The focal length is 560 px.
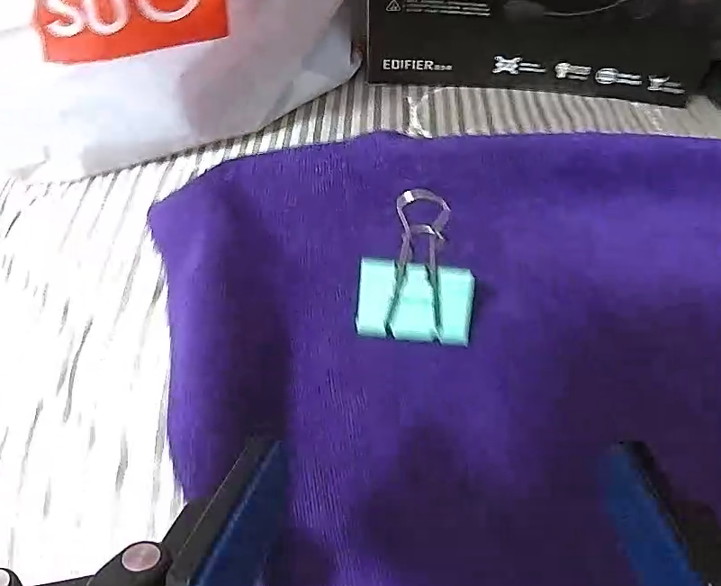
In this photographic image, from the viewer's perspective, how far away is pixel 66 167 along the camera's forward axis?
0.27 metres

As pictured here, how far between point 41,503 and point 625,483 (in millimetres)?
204

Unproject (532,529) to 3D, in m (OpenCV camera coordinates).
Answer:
(0.055, 0.079, 0.164)

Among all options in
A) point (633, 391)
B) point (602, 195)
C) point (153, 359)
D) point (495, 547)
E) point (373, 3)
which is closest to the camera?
point (495, 547)

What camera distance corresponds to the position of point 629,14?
25.7cm

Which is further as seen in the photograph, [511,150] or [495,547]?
[511,150]

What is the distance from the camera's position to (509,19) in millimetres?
271

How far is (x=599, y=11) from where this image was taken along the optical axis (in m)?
0.26

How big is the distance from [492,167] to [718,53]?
21.1cm

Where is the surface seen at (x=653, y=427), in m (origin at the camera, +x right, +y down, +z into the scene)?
(0.108, 0.051, 0.180)

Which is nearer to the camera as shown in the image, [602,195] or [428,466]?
[428,466]

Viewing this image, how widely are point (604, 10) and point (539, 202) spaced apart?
0.429 ft

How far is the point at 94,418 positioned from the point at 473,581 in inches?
6.14

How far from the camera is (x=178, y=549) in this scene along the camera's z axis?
0.08m

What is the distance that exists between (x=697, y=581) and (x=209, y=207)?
20.0 cm

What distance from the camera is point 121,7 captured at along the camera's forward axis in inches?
7.19

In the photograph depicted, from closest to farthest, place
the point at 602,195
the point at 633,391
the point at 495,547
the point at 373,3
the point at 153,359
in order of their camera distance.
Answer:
the point at 495,547 → the point at 633,391 → the point at 153,359 → the point at 602,195 → the point at 373,3

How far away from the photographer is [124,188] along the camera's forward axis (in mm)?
275

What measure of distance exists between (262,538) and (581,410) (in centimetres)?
13.4

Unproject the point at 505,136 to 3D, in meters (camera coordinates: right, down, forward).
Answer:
(0.062, -0.069, 0.228)

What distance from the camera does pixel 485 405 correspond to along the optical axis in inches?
7.54

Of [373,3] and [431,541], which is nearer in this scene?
[431,541]

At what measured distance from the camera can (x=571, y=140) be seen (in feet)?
0.74
